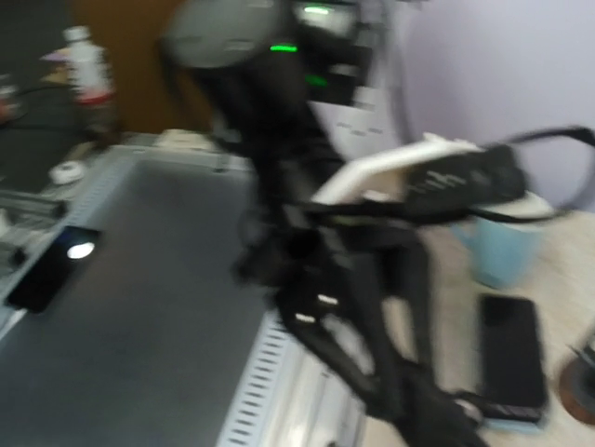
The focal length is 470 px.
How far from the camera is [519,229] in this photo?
1.605 feet

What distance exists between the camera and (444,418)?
0.730ft

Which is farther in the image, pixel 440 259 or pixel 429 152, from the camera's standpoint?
pixel 440 259

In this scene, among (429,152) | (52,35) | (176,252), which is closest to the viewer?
(429,152)

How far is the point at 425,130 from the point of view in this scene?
2.376ft

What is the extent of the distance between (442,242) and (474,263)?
0.248 ft

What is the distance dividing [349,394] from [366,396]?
273 millimetres

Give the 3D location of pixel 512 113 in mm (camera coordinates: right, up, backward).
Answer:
(329, 165, -663)

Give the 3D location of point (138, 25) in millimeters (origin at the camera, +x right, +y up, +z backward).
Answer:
(-472, 607, -1354)

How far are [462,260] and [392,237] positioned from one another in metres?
0.415

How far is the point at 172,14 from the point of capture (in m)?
1.309

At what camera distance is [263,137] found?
9.89 inches

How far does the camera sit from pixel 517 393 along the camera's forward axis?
1.433 ft

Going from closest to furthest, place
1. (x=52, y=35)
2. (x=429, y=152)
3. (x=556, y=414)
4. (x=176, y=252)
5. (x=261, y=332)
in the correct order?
1. (x=429, y=152)
2. (x=556, y=414)
3. (x=261, y=332)
4. (x=176, y=252)
5. (x=52, y=35)

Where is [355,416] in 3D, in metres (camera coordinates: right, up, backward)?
(0.063, -0.193, -0.453)

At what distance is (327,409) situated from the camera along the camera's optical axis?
0.462 meters

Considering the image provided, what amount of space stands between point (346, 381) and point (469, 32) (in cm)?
55.8

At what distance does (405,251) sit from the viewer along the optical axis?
0.799 ft

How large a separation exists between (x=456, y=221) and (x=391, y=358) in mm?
68

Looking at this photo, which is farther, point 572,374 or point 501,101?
point 501,101

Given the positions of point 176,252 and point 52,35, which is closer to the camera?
point 176,252

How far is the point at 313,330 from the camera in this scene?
0.775 ft

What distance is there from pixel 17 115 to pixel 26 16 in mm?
2265
